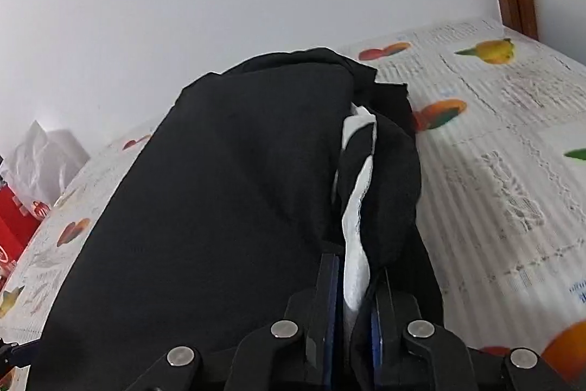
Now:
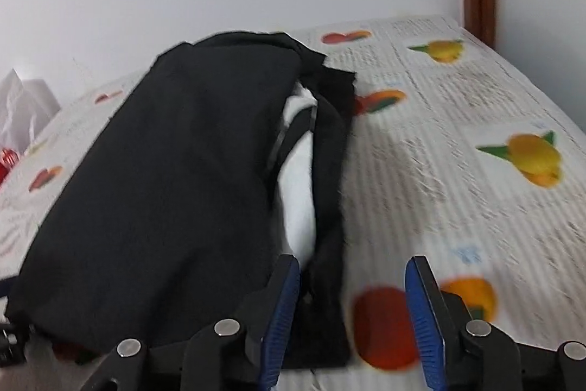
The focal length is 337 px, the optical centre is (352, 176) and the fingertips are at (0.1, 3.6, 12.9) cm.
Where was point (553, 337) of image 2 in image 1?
out of view
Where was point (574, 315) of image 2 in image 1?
out of view
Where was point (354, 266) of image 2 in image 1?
[450, 323]
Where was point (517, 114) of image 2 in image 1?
out of view
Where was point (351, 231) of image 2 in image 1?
[438, 277]
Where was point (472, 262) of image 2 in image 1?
out of view
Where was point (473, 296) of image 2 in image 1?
out of view
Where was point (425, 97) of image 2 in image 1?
[489, 103]
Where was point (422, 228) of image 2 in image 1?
[525, 264]
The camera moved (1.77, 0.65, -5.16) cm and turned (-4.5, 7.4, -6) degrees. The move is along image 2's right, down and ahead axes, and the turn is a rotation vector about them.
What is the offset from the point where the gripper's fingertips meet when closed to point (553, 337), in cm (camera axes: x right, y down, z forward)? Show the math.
Match in image 1: out of view, so can't triangulate
Estimated depth: about 14.7 cm
Right of the camera: about 11.3 cm
Down from the camera: about 9.0 cm
From the fingertips = (right, down, depth) - fingertips = (11.3, 9.0, 14.7) - (0.1, 3.6, 12.9) = (11.2, 5.4, 1.8) cm
Is that point where the fingertips would close? no
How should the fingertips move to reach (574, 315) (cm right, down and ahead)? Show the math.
Match in image 1: out of view, so can't triangulate
Estimated depth: about 15.3 cm
Right of the camera: about 13.0 cm
Down from the camera: about 8.1 cm
From the fingertips = (right, down, depth) - fingertips = (13.0, 8.1, 15.3) - (0.1, 3.6, 12.9) = (12.9, 4.5, 2.4) cm
Is that point where the fingertips would close? no
